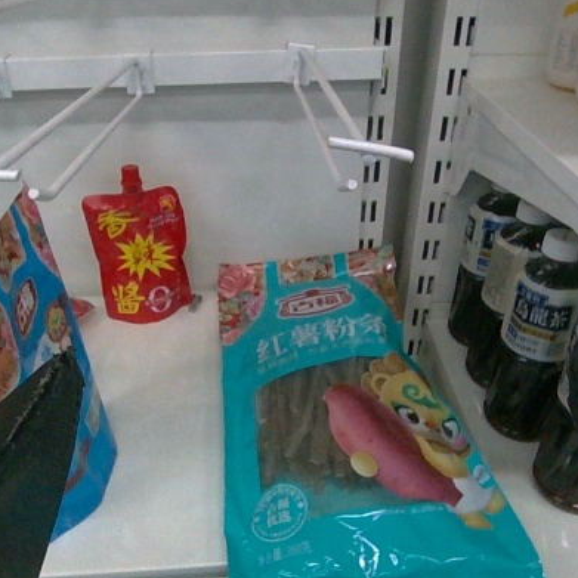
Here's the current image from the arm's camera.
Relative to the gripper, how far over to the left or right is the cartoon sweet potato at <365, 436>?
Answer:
right 6.8 centimeters
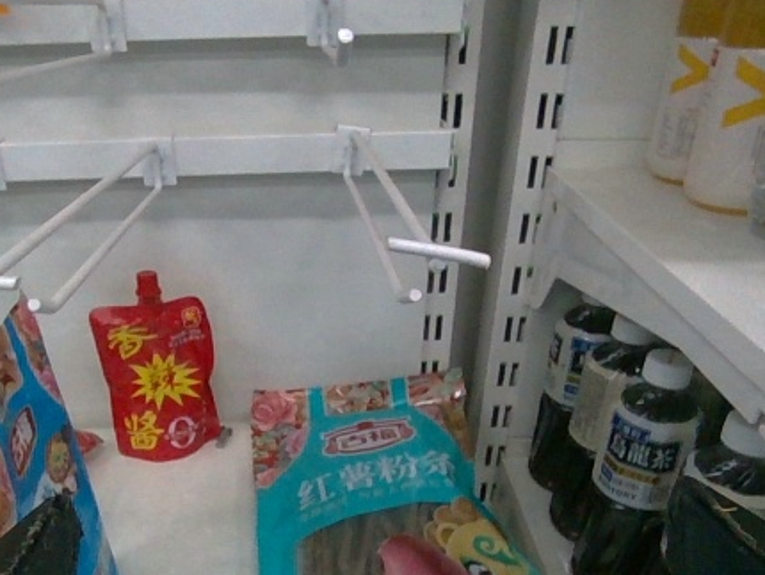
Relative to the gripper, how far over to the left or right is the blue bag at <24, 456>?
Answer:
left 16.0 centimeters
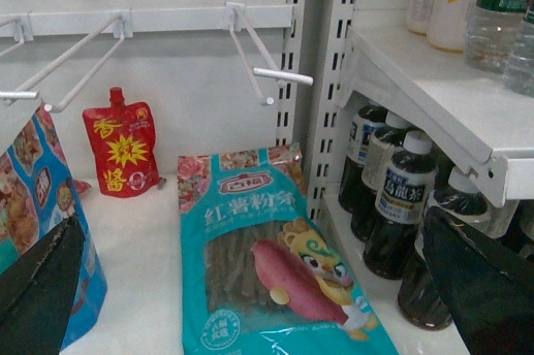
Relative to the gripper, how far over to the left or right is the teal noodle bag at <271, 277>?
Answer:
right 5.7 centimeters
